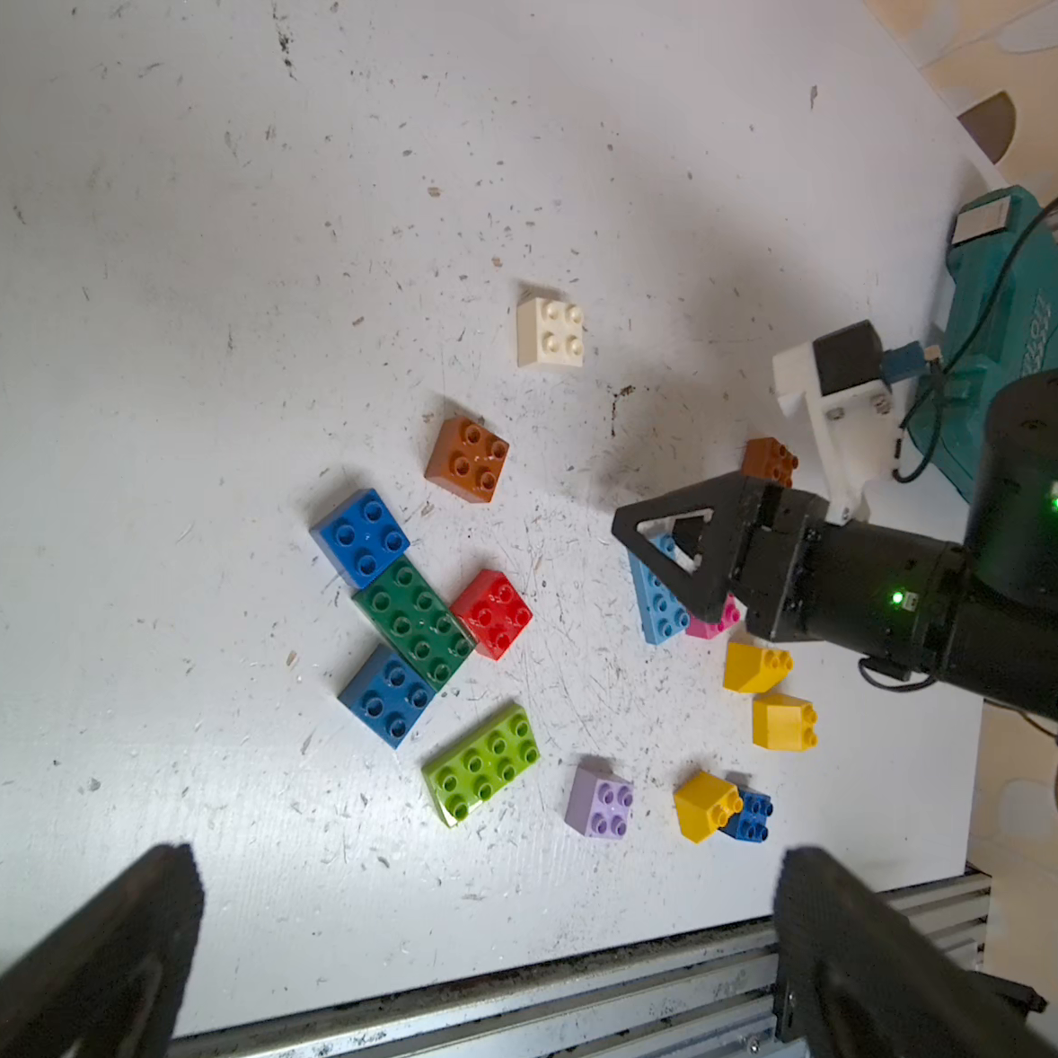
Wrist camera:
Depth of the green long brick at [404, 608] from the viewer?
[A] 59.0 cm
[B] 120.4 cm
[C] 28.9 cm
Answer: C
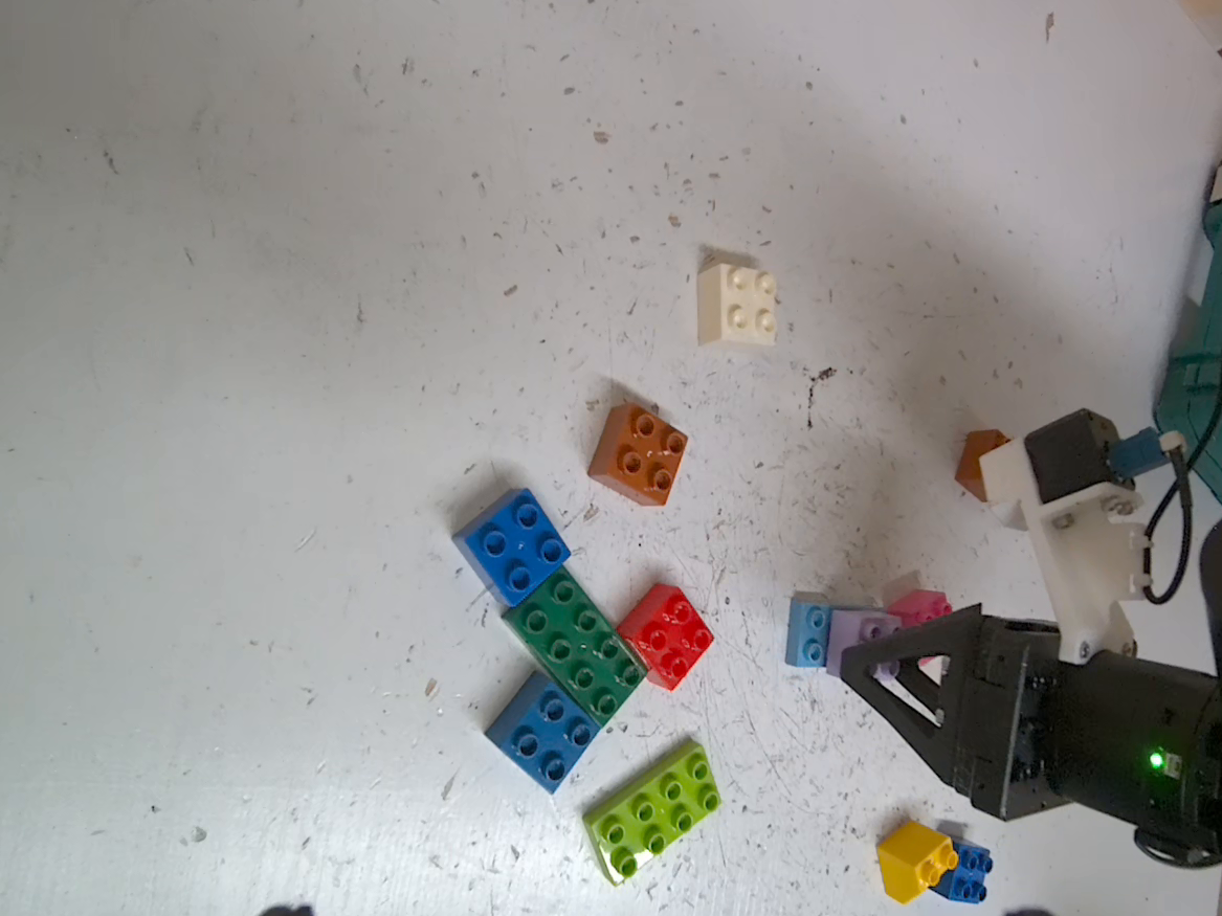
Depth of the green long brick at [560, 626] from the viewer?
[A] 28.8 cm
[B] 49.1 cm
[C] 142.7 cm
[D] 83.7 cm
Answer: A
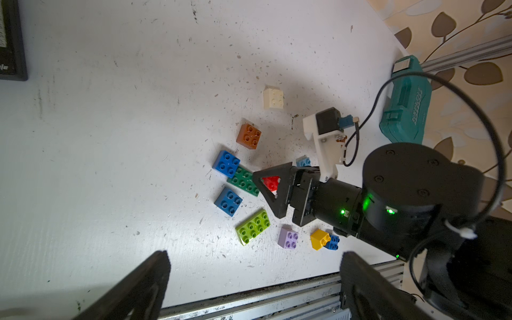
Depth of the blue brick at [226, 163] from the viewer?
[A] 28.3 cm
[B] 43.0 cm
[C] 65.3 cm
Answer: A
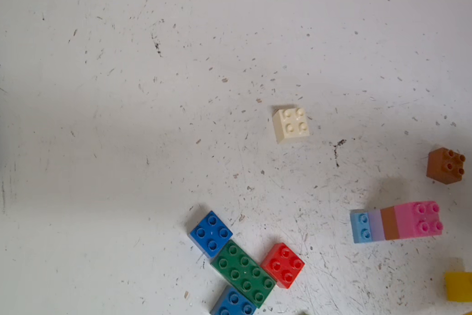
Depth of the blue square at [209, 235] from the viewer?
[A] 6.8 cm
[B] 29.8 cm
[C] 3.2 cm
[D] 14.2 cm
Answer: B
